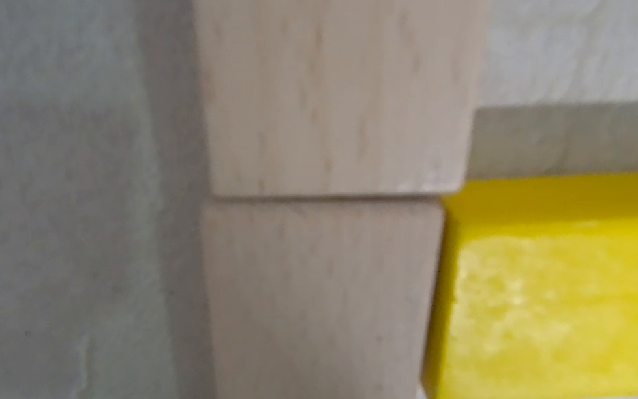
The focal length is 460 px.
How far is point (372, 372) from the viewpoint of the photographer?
0.204ft

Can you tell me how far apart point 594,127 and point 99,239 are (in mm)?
71

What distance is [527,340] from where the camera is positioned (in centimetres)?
6.0

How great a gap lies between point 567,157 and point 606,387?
3.2 cm

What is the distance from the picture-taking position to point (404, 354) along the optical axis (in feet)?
0.202

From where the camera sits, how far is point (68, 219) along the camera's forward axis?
0.065 meters

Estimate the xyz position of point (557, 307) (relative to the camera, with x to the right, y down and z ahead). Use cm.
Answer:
(3.2, 1.3, 5.9)

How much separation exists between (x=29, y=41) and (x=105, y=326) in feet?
0.127

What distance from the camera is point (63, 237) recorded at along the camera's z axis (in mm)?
66

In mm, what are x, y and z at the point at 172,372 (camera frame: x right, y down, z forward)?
(-25, 28, 75)

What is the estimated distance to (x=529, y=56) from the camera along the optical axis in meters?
0.060

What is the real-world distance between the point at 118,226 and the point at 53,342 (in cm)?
2.4

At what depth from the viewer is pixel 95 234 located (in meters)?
0.066

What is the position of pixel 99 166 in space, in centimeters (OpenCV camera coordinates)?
(-2.9, -0.4, 6.3)

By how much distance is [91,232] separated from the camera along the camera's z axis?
0.216ft

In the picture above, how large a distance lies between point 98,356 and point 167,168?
1.33 inches

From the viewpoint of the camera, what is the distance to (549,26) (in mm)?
58
